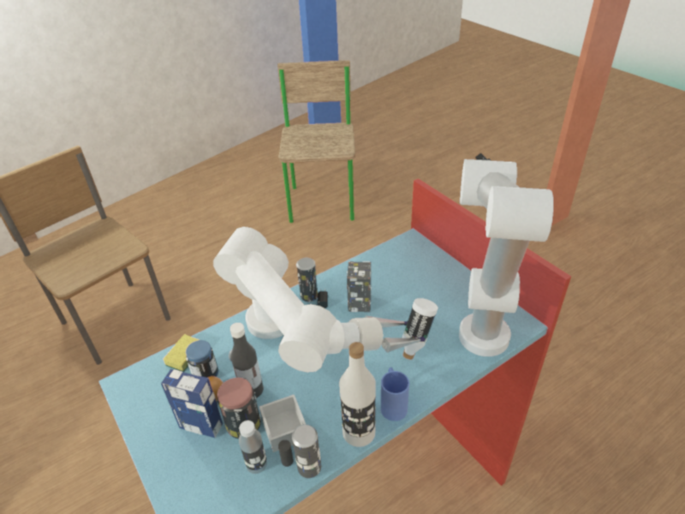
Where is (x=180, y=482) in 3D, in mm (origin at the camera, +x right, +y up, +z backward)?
(-355, -494, -1182)

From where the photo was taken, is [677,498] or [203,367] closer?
[203,367]

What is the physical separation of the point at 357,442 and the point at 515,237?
0.574m

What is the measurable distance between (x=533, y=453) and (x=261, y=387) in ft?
4.360

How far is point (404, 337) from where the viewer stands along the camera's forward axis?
54.04 inches

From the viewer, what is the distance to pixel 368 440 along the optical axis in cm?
122.8

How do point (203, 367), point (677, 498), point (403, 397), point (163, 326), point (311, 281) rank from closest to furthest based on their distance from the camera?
point (403, 397) → point (203, 367) → point (311, 281) → point (677, 498) → point (163, 326)

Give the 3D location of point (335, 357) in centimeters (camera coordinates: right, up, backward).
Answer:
(-1.9, -26.6, -143.0)

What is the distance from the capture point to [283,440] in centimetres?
117.7

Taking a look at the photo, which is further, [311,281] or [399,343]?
[311,281]

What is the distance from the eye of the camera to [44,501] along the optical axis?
2067 millimetres

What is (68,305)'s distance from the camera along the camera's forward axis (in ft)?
7.573

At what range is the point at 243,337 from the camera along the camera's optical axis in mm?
1222

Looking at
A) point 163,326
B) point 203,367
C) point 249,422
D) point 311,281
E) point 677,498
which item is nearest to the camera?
point 249,422

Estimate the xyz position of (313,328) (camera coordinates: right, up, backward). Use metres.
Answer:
(-0.063, -0.157, -1.187)

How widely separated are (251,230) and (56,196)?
1.526 metres

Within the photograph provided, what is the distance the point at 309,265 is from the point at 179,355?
41.9 centimetres

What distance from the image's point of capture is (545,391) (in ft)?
7.743

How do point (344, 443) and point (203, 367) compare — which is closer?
point (344, 443)

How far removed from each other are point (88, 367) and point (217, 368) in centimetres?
147.9

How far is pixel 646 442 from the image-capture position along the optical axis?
216.2 centimetres

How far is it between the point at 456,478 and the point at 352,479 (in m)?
0.402

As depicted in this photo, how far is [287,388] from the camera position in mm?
1361
